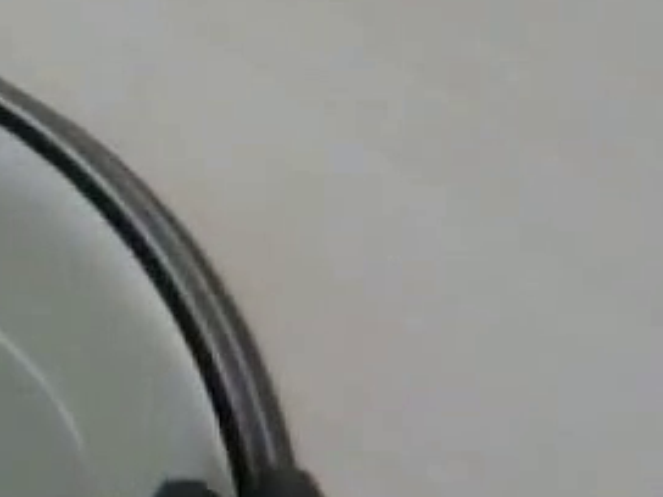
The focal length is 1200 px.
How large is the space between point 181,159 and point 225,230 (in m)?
0.01

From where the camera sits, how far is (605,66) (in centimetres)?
21.4

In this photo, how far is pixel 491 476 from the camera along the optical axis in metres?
0.20

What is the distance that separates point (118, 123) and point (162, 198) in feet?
0.06

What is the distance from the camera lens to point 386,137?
21.5 cm

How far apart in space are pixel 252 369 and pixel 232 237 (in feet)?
0.08

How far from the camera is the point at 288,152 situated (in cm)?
21.5

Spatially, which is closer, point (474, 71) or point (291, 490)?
point (291, 490)

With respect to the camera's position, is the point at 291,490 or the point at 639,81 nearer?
the point at 291,490

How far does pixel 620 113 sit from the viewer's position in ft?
0.70

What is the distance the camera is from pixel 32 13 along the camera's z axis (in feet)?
0.73

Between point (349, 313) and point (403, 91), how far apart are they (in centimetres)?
4.1

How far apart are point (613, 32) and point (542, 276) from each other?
0.147 ft

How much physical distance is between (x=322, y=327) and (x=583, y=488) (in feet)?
0.17

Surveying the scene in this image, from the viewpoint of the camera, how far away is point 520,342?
0.683 feet

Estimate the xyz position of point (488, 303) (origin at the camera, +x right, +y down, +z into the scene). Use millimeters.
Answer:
(27, 9, 210)

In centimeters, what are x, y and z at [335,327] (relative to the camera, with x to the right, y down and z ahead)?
(0.1, 1.4, 21.0)

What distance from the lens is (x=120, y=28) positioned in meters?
0.22

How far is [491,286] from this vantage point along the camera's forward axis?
0.21 m

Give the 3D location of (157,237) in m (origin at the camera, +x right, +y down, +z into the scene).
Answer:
(-0.031, -0.002, 0.214)
